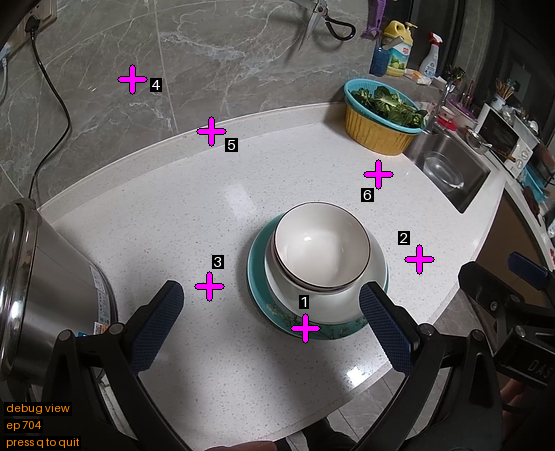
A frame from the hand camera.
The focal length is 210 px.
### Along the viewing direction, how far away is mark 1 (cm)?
25.6 centimeters

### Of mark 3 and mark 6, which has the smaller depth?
Mark 3

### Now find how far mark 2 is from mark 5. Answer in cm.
57.3 centimeters

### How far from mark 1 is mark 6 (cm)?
43.2 centimeters

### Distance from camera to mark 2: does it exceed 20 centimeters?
Yes

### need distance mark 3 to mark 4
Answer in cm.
45.9 centimeters

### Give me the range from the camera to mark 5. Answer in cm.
50.0 centimeters

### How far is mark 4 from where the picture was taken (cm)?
30.7 centimeters

